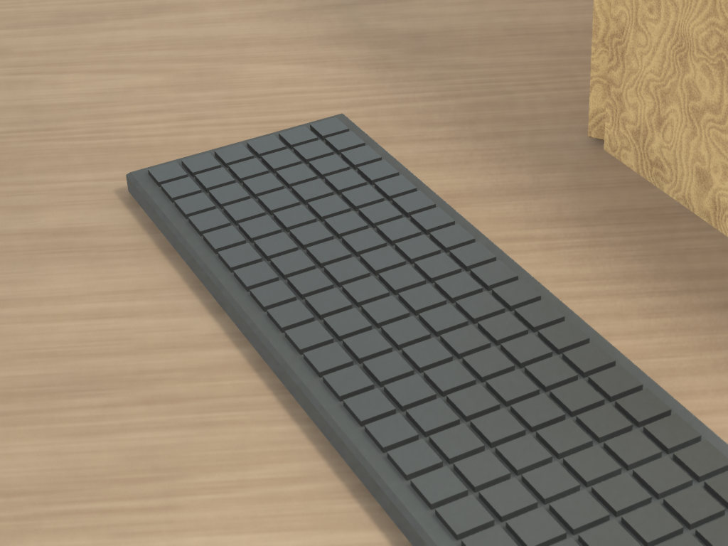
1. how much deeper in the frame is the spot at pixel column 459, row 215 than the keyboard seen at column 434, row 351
Around 3.9 inches deeper.
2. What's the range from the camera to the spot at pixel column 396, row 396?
Its depth is about 24.0 inches.
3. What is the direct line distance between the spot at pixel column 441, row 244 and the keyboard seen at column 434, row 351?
About 3.4 inches.
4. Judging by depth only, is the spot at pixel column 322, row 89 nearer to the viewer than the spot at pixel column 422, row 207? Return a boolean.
false
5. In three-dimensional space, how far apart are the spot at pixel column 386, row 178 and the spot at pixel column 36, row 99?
They're about 10.0 inches apart.
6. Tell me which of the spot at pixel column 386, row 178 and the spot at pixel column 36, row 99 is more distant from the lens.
The spot at pixel column 36, row 99 is farther.
